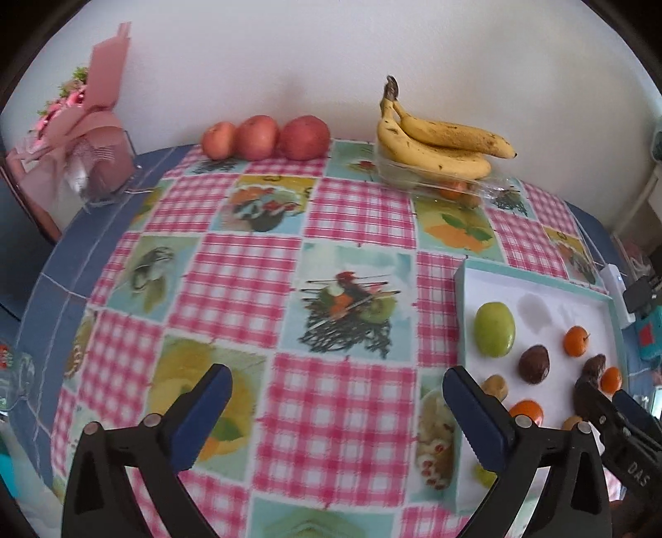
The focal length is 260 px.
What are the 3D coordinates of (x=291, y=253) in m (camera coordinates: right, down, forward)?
(-0.046, -0.040, 0.262)

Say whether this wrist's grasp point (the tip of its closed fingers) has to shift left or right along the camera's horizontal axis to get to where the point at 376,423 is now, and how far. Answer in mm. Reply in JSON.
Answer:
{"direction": "right", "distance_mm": 34}

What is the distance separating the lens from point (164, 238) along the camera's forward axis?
0.277 metres

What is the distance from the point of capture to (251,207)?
0.970 feet

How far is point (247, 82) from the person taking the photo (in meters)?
0.317

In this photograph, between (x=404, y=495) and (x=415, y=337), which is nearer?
(x=404, y=495)

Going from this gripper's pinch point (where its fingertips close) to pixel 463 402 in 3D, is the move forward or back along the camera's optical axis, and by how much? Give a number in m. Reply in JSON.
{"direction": "back", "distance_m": 0.048}

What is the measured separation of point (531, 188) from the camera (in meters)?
0.358

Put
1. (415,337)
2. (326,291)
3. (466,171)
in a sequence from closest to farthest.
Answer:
(415,337) → (326,291) → (466,171)

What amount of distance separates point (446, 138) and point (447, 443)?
34.9 centimetres

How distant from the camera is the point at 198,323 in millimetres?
223

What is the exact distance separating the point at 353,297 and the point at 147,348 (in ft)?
0.724

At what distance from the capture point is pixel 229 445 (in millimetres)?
169

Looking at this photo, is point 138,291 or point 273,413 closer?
point 273,413

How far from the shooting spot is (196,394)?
0.250 ft

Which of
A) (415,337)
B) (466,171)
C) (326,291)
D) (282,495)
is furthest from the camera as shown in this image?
(466,171)

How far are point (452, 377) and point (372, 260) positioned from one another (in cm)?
17.9

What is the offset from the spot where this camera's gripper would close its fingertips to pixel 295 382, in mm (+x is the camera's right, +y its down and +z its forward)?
(-33, 41, 69)

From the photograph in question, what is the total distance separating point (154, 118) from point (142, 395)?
1.844 ft

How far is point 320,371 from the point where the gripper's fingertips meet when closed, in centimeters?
8.2

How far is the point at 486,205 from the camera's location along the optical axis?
0.324 m

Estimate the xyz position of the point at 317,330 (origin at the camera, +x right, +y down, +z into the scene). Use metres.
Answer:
(-0.016, 0.035, 0.223)

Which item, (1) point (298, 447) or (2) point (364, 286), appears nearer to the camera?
(1) point (298, 447)

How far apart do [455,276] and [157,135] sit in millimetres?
655

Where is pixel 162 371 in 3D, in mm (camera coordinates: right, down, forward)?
(-166, 78, 195)

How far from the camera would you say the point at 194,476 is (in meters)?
0.149

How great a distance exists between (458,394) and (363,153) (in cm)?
39.6
